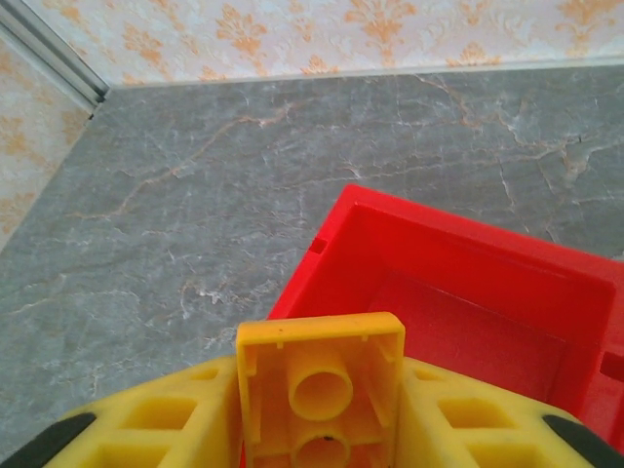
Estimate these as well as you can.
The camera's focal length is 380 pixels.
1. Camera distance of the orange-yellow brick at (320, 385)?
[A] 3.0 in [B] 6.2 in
A
